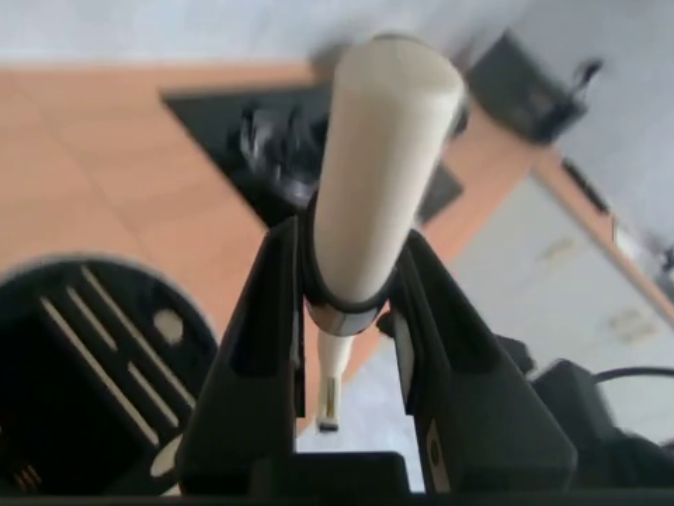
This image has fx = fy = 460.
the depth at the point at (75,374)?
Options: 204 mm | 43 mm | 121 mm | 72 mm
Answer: 204 mm
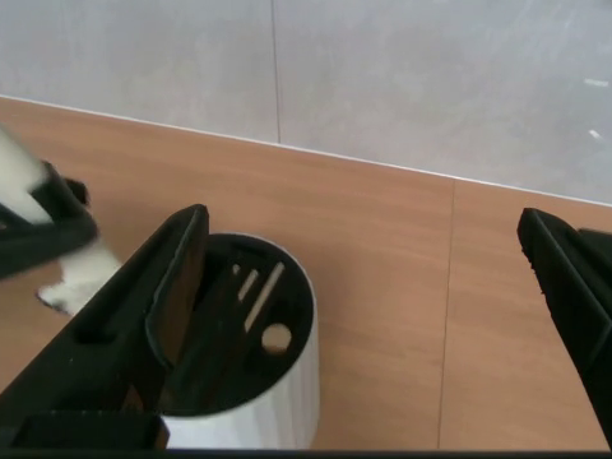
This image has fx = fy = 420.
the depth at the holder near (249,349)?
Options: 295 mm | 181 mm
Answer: 295 mm
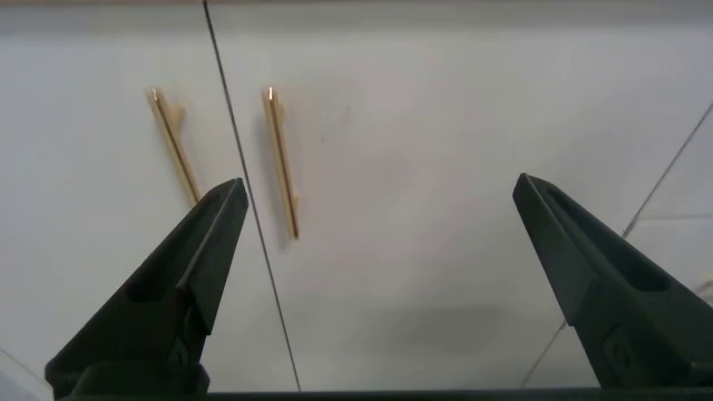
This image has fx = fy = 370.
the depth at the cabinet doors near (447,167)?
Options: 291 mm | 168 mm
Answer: 291 mm
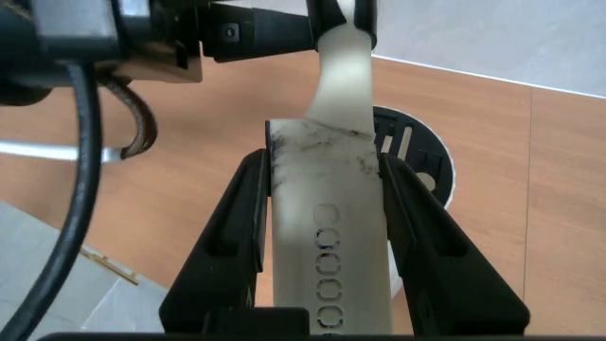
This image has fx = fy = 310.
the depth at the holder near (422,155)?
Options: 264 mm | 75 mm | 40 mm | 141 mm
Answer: 264 mm
